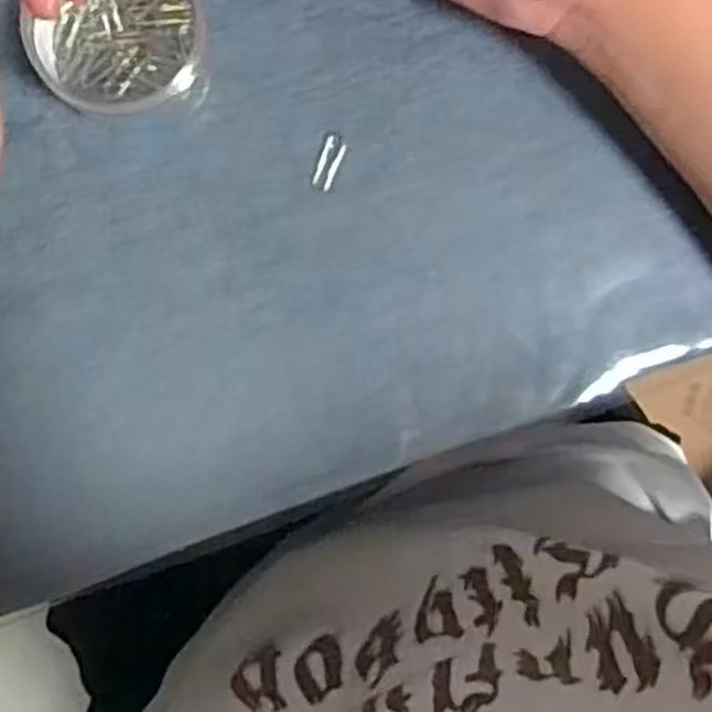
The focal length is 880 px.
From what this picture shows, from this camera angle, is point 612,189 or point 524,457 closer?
point 612,189

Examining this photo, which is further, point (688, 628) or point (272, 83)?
point (272, 83)

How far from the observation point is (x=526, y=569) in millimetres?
391

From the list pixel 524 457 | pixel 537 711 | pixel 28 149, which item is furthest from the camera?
pixel 524 457

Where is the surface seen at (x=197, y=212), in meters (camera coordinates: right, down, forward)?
(-0.070, -0.064, 0.388)

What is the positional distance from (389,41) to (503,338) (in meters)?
0.144

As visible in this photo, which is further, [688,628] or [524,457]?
[524,457]

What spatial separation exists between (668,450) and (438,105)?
0.318 meters

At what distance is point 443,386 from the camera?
0.405 meters

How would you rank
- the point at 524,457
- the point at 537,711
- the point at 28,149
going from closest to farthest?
the point at 537,711 < the point at 28,149 < the point at 524,457

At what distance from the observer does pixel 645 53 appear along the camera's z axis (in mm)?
336

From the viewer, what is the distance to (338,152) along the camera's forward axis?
38.8 cm

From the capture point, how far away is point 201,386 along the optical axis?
0.399 m

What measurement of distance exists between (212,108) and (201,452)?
15.3cm

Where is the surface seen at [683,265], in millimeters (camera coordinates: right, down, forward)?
(154, -43, 409)

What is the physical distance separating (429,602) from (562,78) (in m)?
0.250

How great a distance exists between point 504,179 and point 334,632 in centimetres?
22.7

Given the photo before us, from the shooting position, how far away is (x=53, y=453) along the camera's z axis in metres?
0.394

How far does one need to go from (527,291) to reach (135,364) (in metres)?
0.181

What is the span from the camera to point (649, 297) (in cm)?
41.2

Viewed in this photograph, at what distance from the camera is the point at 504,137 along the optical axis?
0.396 m

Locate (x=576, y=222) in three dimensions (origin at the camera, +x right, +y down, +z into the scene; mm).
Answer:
(103, -62, 405)

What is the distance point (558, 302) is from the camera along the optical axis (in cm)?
40.8
